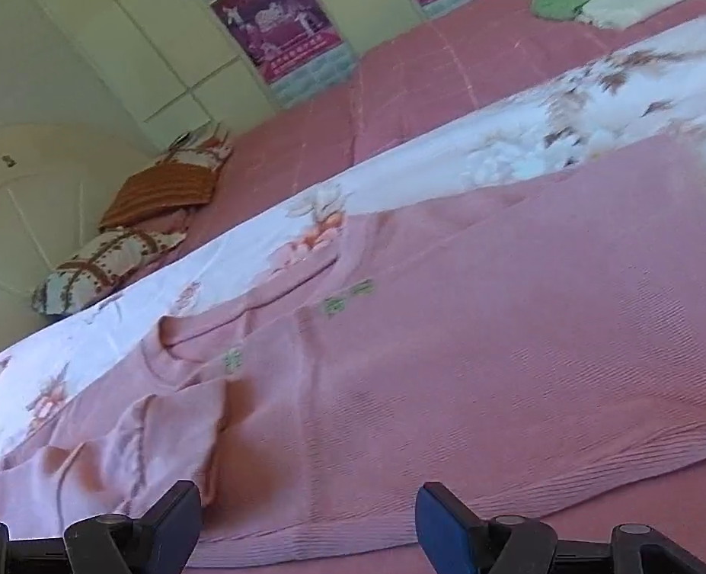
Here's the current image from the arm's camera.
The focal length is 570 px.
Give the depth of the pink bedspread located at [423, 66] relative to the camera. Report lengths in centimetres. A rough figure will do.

142 centimetres

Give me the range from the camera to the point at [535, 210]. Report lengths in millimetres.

295 millimetres

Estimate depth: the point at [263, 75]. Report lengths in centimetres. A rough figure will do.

237 centimetres

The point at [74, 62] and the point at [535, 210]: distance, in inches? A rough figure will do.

97 inches

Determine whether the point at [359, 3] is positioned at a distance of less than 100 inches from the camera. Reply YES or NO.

YES

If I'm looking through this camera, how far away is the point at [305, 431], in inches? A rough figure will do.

10 inches

